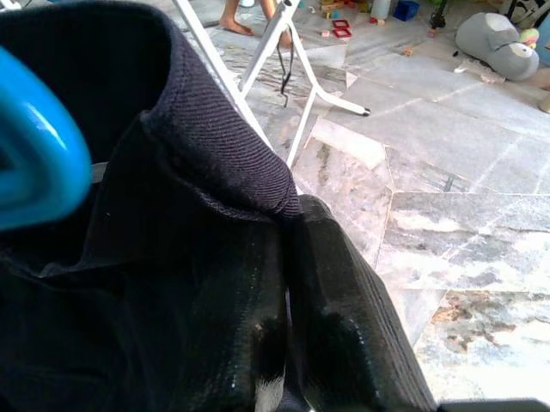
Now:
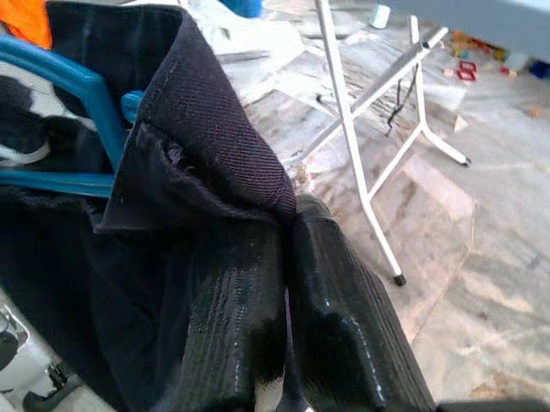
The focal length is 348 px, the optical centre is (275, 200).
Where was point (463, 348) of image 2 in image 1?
[414, 282]
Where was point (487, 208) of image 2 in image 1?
[396, 148]
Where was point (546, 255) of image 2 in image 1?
[455, 174]
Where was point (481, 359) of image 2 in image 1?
[431, 286]
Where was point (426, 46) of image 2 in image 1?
[289, 4]
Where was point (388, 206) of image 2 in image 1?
[309, 174]
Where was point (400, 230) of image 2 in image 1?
[326, 193]
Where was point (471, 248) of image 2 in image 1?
[393, 189]
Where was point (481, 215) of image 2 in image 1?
[393, 156]
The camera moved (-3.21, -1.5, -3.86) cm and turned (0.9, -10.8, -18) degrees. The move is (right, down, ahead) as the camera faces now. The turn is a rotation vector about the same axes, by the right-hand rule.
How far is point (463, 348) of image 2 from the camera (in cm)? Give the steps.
Match in image 1: (414, 282)
Lens distortion: small
Corrected for the turn = (414, 282) rotated by (-0.9, 10.8, 18) degrees = (459, 349)
Disparity in x = 459 - 463 = -4 px, too small to triangulate
Depth by eye: about 86.6 cm
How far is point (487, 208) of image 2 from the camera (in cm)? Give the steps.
Match in image 1: (396, 148)
Lens distortion: small
Corrected for the turn = (396, 148) rotated by (-0.9, 10.8, 18) degrees = (485, 203)
Disparity in y = 203 - 208 = -5 px, too small to triangulate
Depth by eye: about 112.8 cm
